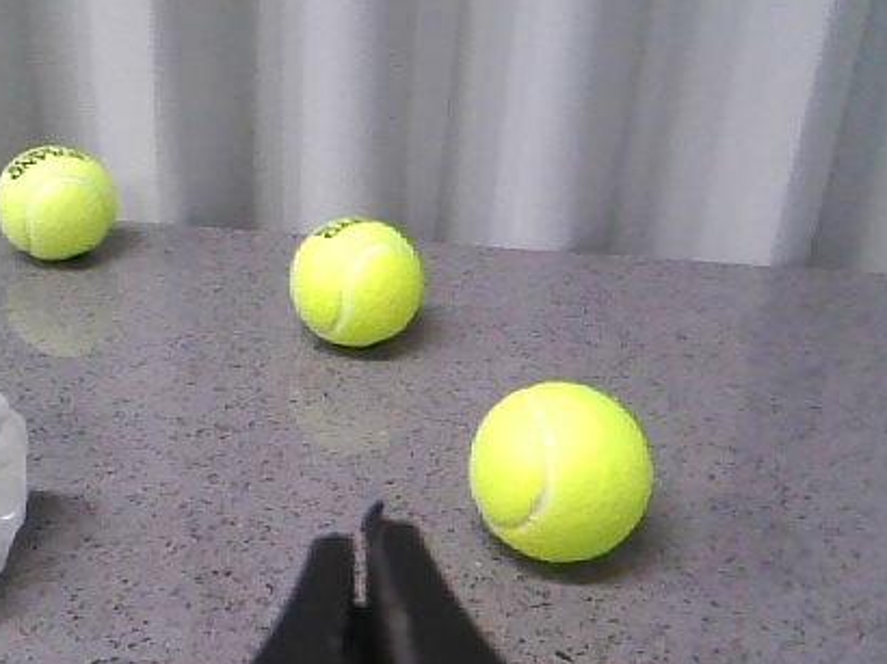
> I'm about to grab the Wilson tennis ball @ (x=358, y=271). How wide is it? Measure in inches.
2.6 in
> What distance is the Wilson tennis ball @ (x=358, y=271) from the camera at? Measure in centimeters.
52.3 cm
